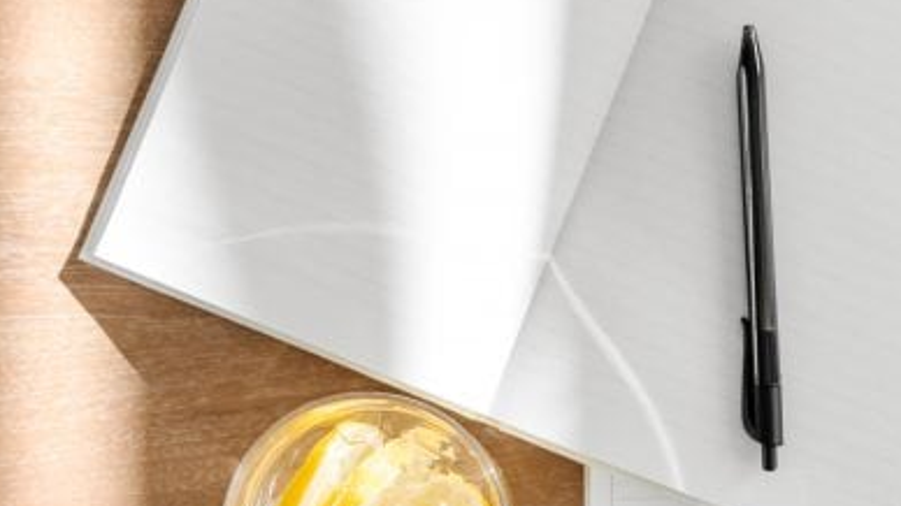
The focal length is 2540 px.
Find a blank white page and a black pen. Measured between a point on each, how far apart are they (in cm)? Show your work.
Blank white page: at (851, 193), depth ~ 82.8 cm
Black pen: at (760, 261), depth ~ 81.2 cm
Offset in the image plane ~ 3.8 cm
Depth offset = 82.8 - 81.2 = 1.6 cm
Straight-line distance = sqrt(offset in the image plane**2 + depth offset**2) = sqrt(3.8**2 + 1.6**2) = 4.1 cm
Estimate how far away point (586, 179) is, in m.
0.825
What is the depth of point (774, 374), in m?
0.809
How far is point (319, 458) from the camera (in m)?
0.800
